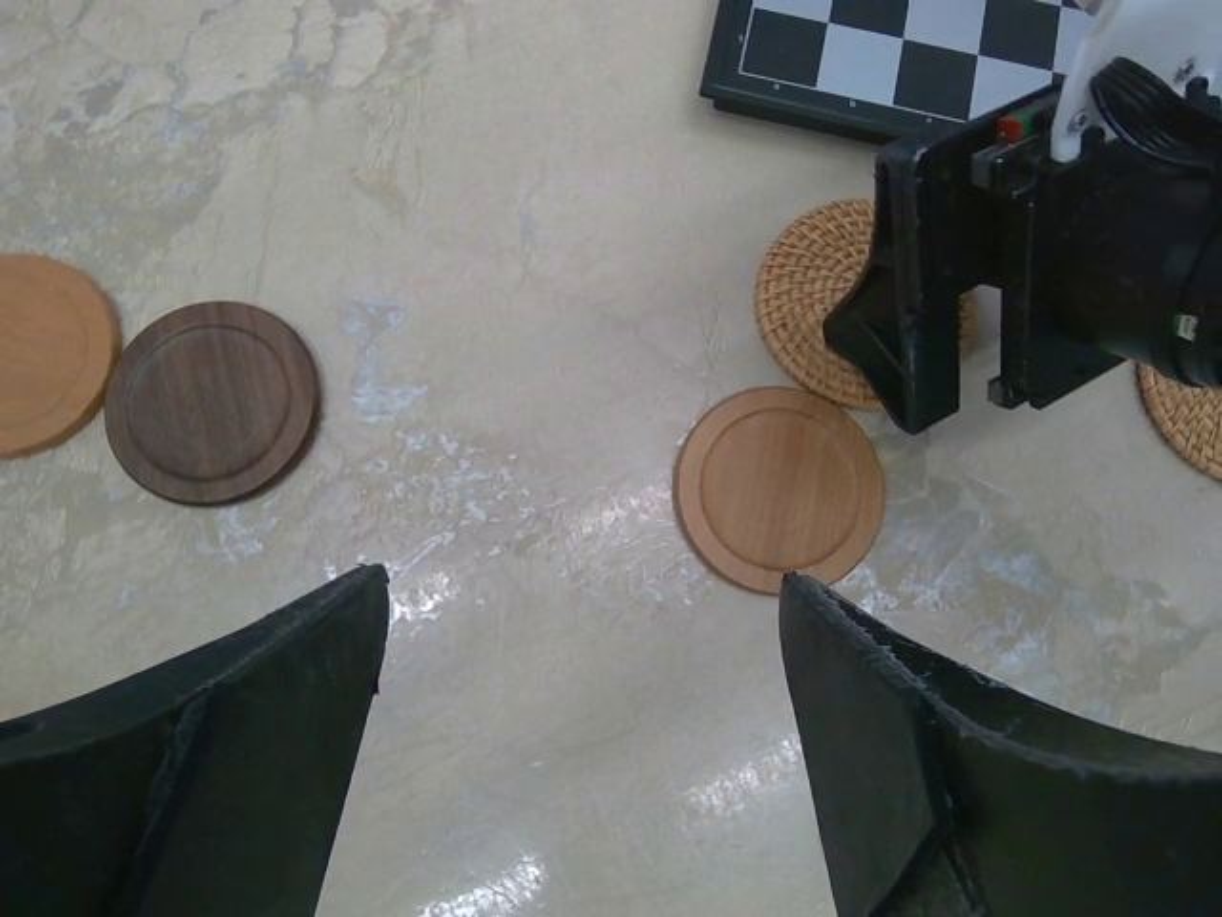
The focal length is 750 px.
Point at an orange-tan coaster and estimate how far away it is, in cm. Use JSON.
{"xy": [58, 319], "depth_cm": 31.7}
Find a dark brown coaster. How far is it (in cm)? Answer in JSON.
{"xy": [214, 386], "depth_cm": 31.6}
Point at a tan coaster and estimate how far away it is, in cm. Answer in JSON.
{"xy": [812, 266], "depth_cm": 33.6}
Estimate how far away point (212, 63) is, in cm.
34.9
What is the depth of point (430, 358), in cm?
32.8
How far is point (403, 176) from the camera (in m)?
0.343
